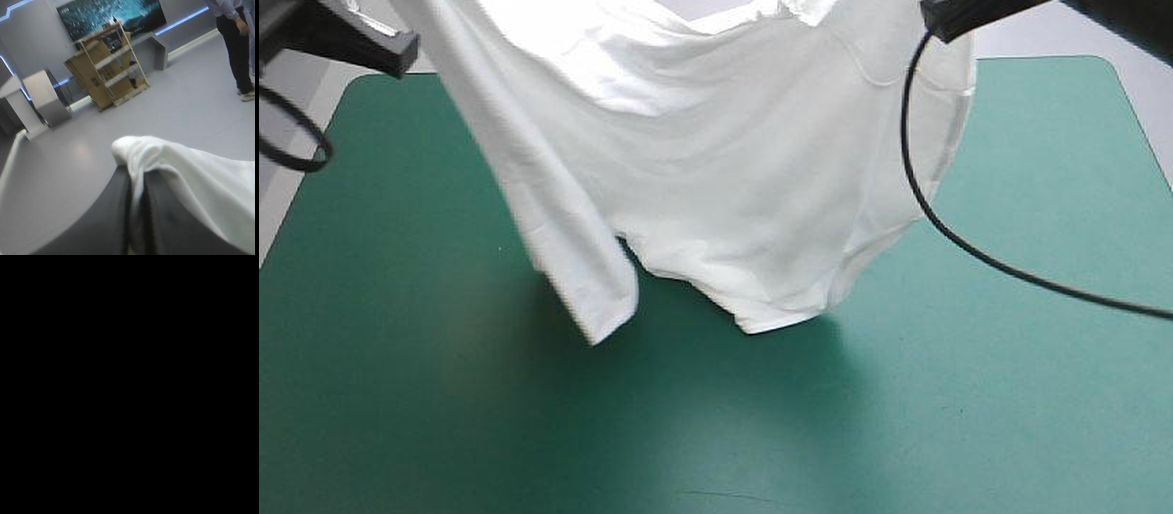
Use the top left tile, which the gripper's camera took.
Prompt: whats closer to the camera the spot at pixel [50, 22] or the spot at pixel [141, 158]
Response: the spot at pixel [141, 158]

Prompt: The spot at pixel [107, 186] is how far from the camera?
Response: approximately 0.10 m

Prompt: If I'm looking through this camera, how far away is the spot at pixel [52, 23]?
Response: approximately 4.58 m

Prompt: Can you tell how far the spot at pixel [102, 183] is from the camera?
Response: approximately 2.66 m

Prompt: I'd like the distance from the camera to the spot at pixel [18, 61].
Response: approximately 4.78 m

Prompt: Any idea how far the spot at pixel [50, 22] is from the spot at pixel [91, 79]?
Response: approximately 1.32 m

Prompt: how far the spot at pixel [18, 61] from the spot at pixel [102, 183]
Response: approximately 3.24 m

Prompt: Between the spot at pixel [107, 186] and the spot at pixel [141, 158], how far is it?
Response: approximately 0.02 m

